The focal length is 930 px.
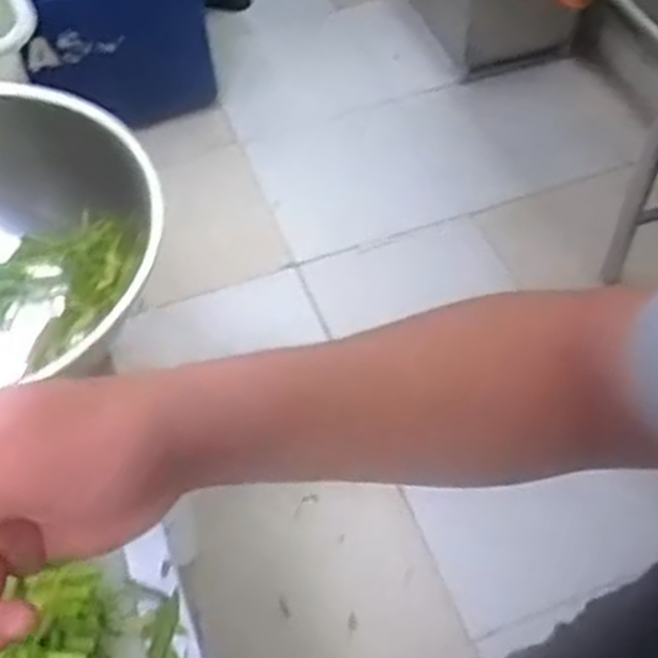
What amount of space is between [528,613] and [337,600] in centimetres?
28.6

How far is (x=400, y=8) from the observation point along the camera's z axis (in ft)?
7.48

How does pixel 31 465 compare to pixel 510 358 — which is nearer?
pixel 31 465

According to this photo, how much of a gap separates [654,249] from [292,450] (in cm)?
144.5

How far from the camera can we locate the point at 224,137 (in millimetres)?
2080

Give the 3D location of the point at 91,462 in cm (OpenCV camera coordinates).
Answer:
(-8.5, 4.7, 33.6)

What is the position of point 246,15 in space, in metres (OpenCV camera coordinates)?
(-0.205, -0.780, 2.242)

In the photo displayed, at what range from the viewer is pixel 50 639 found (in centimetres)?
57.6

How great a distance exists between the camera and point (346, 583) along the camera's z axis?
4.813ft

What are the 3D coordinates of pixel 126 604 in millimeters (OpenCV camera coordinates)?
(-134, 181, 633)

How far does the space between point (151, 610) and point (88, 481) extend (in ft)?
1.08

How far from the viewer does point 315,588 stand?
1456mm

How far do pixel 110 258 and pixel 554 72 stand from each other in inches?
62.44

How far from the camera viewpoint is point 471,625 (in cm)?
140.7

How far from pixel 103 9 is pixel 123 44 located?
0.10m

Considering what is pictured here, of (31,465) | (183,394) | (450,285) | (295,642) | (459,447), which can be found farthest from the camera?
(450,285)

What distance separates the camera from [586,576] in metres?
1.35

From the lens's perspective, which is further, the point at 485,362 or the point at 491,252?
the point at 491,252

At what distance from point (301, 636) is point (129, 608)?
2.750ft

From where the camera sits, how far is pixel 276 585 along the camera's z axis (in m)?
1.45

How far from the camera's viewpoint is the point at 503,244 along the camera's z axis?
195.4 centimetres

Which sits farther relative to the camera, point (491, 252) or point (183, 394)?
point (491, 252)

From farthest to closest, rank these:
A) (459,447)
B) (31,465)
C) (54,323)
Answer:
(54,323) > (459,447) > (31,465)
